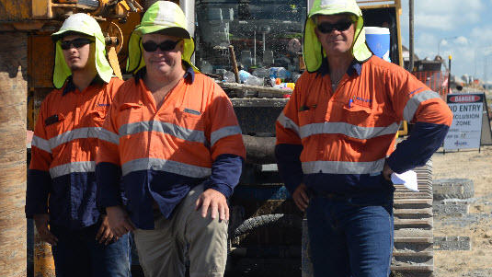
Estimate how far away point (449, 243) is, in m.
11.05
